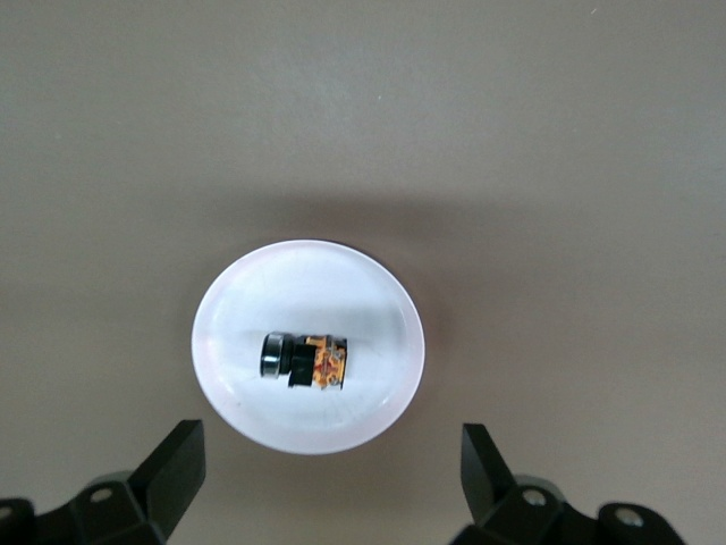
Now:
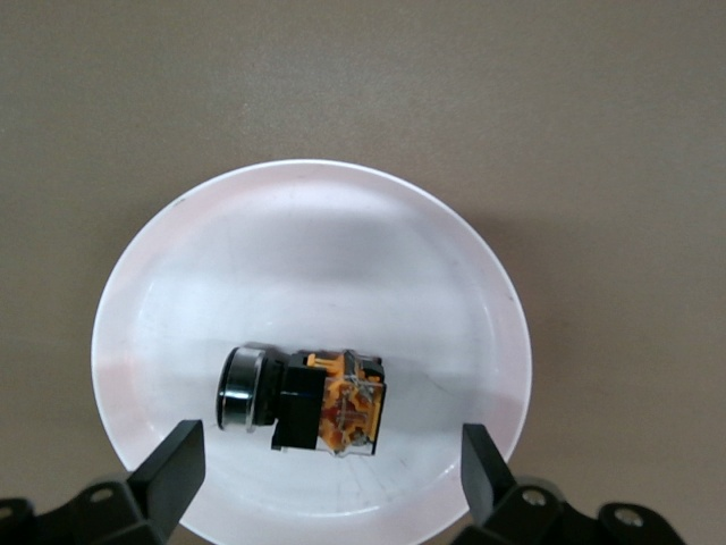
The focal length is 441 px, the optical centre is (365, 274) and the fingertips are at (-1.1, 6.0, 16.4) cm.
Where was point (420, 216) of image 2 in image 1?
[364, 265]
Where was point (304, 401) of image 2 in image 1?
[304, 362]
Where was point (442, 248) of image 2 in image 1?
[377, 280]
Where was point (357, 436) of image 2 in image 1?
[333, 380]
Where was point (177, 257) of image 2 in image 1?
[235, 286]
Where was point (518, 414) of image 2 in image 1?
[418, 371]
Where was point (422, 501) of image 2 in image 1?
[371, 418]
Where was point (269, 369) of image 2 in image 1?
[286, 345]
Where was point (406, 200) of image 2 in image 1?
[356, 257]
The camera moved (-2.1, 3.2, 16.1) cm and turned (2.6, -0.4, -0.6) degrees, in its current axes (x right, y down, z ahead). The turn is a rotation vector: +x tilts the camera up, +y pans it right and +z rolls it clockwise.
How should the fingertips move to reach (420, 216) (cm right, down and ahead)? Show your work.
Match in image 1: (364, 265)
Lens distortion: small
Corrected for the turn = (364, 265) rotated by (-2.6, 0.4, 0.6) degrees = (367, 285)
Parallax in y = 285 - 216 = 69 px
Pixels from centre = 285 - 274 = 11 px
Depth = (focal length × move down - pixels from centre × move ahead) / parallax = (441 × 3.2 - 11 × 16.1) / 69 = (1411.2 - 177.1) / 69 = 1234.1 / 69 = 17.9 cm
Right of the camera = (x - centre x) × depth / focal length = (420 - 365) × 17.9 / 441 = 2.2 cm
Down from the camera = (y - centre y) × depth / focal length = (216 - 274) × 17.9 / 441 = -2.4 cm
From the fingertips = (right, down, depth) - fingertips = (2.2, -2.4, 17.9) - (-1.1, 6.0, 16.4) = (3.3, -8.4, 1.5) cm
Between the fingers? no
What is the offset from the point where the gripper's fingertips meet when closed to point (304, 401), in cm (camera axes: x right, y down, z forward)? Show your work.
Match in image 1: (304, 362)
Lens distortion: small, but the shift is too small to rely on once the turn is undone
Estimated depth ≈ 17.4 cm
Right of the camera = (x - centre x) × depth / focal length = (304 - 365) × 17.4 / 441 = -2.4 cm
Down from the camera = (y - centre y) × depth / focal length = (401 - 274) × 17.4 / 441 = 5.0 cm
From the fingertips = (right, down, depth) - fingertips = (-2.4, 5.0, 17.4) - (-1.1, 6.0, 16.4) = (-1.3, -1.0, 1.0) cm
Between the fingers? maybe
